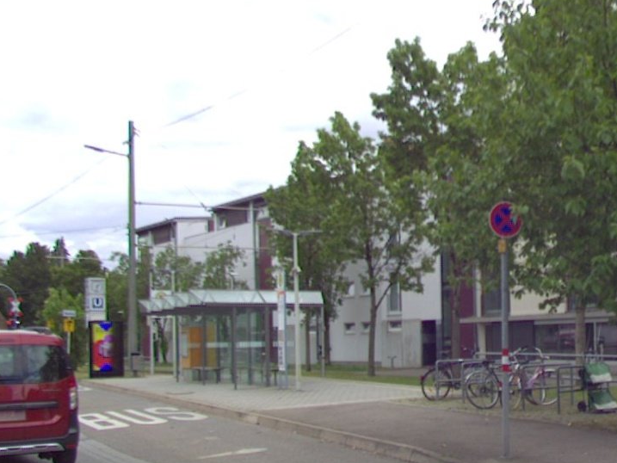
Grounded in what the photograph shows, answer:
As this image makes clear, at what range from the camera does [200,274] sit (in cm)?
5734

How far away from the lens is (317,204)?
130 feet

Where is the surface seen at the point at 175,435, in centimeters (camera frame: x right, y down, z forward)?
(-221, 337, 1491)

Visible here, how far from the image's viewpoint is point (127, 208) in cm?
3744

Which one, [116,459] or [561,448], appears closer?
[561,448]

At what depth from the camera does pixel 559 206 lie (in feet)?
35.2

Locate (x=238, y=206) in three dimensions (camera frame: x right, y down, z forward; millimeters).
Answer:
(-4451, -1561, 60518)

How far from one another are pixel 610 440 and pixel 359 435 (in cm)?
361

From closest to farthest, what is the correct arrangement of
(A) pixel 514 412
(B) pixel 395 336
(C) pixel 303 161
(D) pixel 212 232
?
(A) pixel 514 412, (C) pixel 303 161, (B) pixel 395 336, (D) pixel 212 232

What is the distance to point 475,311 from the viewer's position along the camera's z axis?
130ft

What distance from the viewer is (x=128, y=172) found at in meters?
37.4

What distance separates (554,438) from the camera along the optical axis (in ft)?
35.5

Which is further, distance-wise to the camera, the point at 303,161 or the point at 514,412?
the point at 303,161

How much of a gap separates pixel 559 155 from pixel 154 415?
12566mm

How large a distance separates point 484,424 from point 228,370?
619 inches

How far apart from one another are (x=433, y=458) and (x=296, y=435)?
406 centimetres

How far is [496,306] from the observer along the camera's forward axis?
39.7 metres

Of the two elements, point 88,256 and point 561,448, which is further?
point 88,256

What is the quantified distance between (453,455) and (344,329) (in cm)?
4062

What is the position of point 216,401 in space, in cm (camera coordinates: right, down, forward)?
(-207, 380, 2016)

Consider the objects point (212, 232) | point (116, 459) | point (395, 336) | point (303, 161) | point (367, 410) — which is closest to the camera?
point (116, 459)

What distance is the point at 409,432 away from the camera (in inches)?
475

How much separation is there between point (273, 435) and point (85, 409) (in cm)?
436
